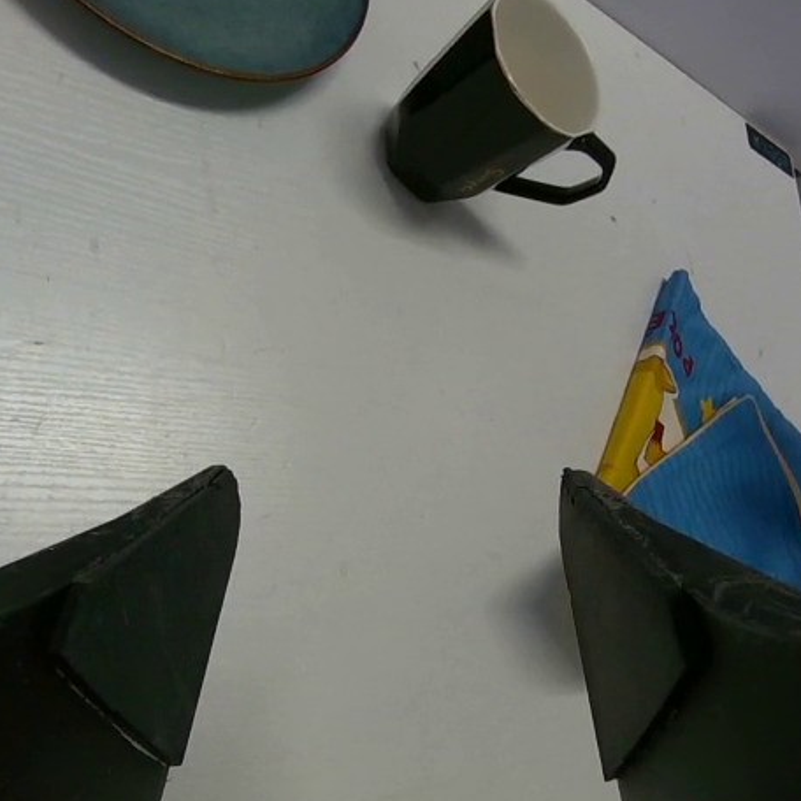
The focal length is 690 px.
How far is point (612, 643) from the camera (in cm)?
10.6
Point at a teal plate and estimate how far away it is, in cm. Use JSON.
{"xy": [260, 30], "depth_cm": 36.4}
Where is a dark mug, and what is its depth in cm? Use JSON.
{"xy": [506, 97], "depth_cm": 33.6}
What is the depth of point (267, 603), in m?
0.316
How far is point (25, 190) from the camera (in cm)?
29.0
